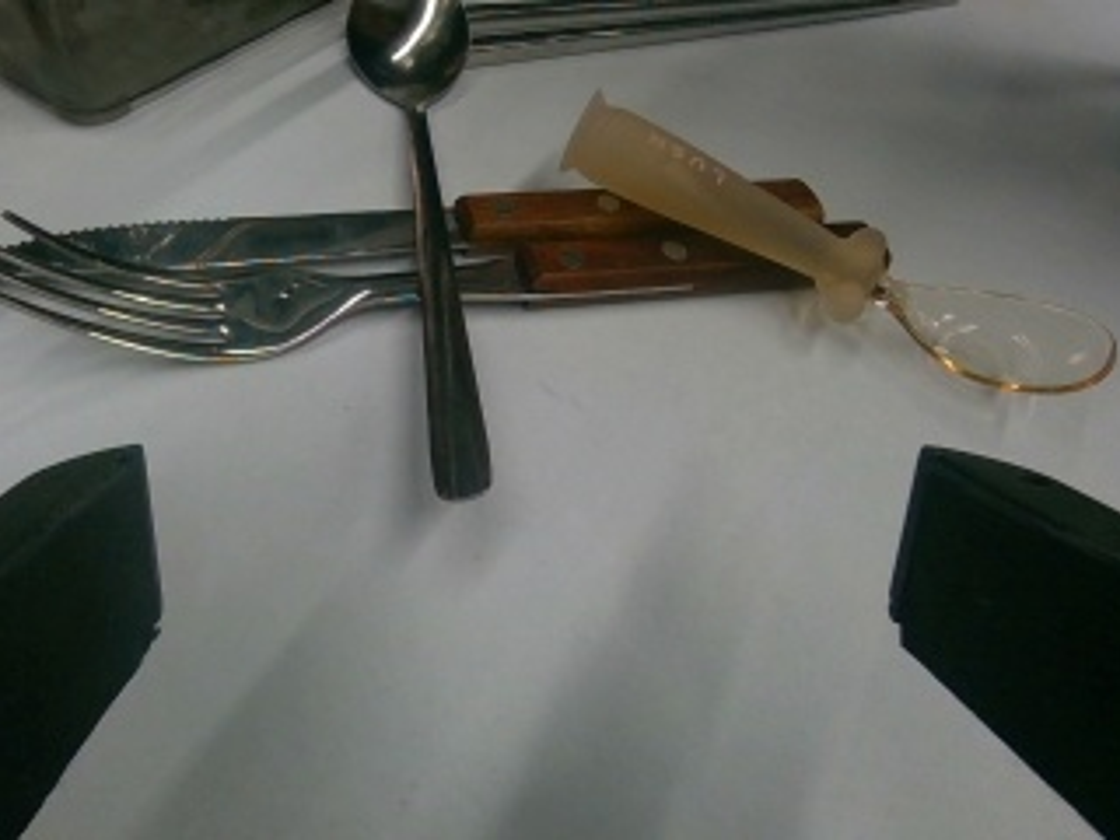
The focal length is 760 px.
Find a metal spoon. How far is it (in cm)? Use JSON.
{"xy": [407, 64], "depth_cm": 21.6}
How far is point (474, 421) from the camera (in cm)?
13.6
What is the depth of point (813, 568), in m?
0.145
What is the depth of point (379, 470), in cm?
14.5
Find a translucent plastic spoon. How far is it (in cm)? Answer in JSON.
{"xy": [1023, 344], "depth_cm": 17.0}
